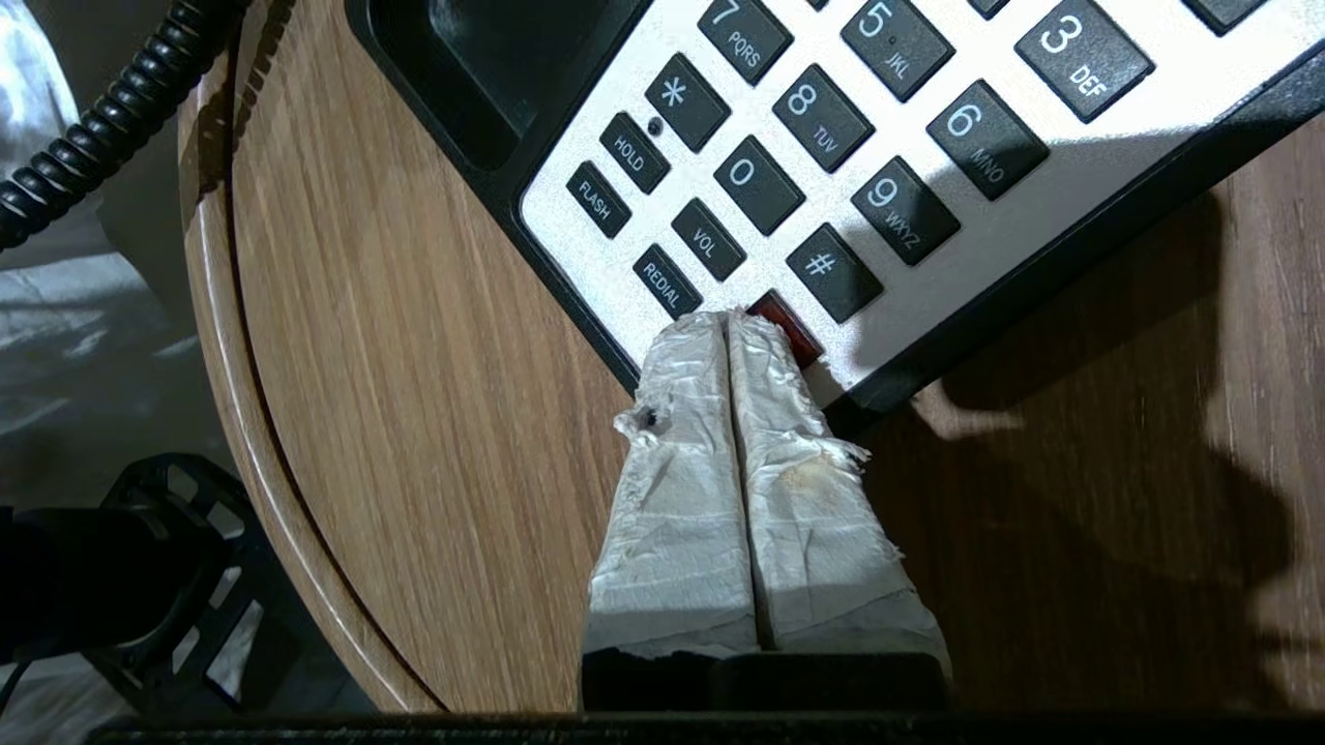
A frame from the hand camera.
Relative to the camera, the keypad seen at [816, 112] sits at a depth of 10.1 centimetres.
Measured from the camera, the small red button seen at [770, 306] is 11.4 centimetres away.
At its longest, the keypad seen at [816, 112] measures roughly 1.4 centimetres.
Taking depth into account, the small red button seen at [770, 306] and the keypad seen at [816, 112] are 3.1 centimetres apart.
